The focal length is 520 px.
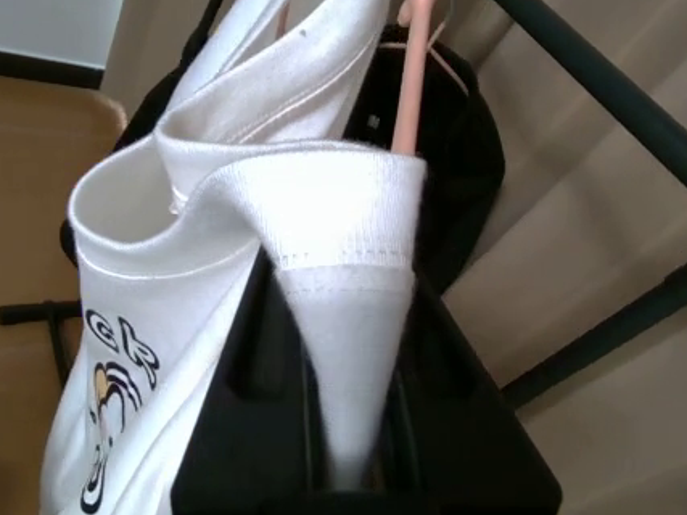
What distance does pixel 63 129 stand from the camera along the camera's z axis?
63.86 inches

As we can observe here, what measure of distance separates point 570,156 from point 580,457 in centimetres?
36.6

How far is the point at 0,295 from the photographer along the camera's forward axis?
4.081 ft

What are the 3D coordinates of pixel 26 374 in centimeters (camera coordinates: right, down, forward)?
(-76.7, 28.3, 116.8)

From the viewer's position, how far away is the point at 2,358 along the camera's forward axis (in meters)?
1.153

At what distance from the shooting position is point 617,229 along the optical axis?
0.603 m

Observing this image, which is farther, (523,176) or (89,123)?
(89,123)

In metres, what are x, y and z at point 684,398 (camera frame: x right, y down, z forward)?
(0.358, 0.149, 0.574)

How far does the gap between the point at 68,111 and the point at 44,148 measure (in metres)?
0.195

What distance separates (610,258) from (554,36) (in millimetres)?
303

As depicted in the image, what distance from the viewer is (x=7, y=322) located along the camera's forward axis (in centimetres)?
120.4

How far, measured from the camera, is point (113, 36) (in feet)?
5.292

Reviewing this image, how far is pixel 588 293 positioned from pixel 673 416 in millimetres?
153

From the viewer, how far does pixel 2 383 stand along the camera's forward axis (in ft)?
3.666

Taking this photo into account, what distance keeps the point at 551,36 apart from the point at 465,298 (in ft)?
1.399

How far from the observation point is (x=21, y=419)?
1.097 meters

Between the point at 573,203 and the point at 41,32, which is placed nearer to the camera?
the point at 573,203

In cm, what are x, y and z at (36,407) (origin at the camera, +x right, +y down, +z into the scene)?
(-71.9, 35.3, 113.1)

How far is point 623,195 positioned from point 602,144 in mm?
61

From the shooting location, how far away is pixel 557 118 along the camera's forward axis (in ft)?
2.073
